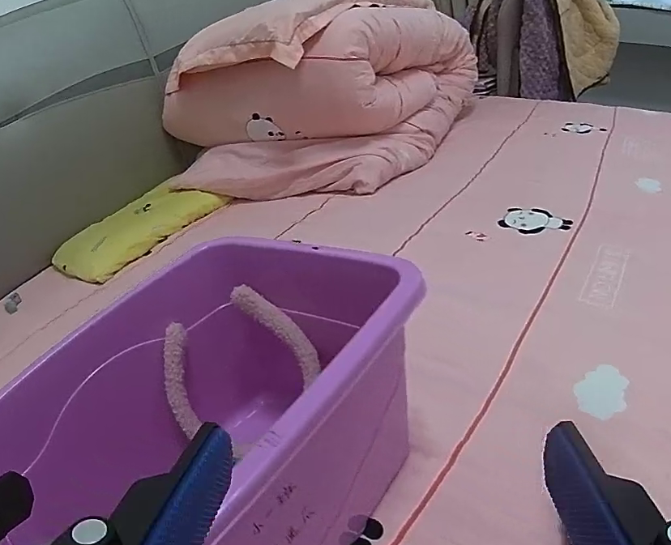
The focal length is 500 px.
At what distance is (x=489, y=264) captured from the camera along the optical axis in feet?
2.279

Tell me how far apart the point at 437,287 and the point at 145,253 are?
64.8 cm

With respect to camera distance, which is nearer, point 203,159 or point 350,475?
point 350,475

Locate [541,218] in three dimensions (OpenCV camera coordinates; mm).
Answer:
(343, -95, 782)

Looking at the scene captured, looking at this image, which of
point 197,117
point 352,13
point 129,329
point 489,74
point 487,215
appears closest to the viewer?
point 129,329

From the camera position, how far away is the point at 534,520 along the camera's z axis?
341 mm

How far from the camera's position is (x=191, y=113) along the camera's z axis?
1160 mm

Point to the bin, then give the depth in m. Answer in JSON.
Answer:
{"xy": [305, 433], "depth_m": 0.249}

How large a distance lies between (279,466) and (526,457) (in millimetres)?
267

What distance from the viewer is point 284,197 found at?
1.106 meters

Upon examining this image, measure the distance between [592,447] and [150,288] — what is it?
1.423 feet

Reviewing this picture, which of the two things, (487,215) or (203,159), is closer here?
(487,215)

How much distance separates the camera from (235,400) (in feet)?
1.735

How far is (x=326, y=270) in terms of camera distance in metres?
0.422

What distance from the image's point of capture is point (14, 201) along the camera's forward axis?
978 millimetres

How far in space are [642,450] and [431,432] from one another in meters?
0.203

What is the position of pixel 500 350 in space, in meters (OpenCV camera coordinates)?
(0.185, 0.086, 0.534)

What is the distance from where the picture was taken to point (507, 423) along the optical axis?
0.441m
